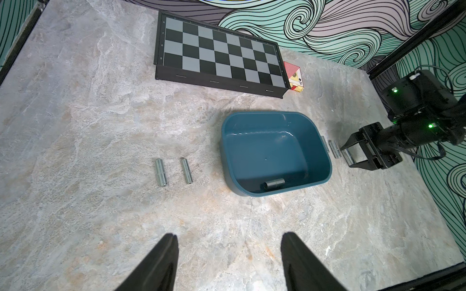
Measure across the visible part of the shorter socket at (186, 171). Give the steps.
Real span ≈ 4.8 cm
Edge pixels: (183, 157), (189, 183)
Span in the image = sqrt((189 - 183)^2 + (183 - 157)^2) = 27 px
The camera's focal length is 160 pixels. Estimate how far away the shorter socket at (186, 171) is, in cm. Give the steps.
Distance from the camera = focal length * real span / span in the image = 160 * 4.8 / 27 = 28.4 cm
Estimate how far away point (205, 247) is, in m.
0.28
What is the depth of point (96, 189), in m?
0.26
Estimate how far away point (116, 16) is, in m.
0.41
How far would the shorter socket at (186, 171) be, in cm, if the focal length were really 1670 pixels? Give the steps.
Distance from the camera = focal length * real span / span in the image = 1670 * 4.8 / 27 = 296.9 cm
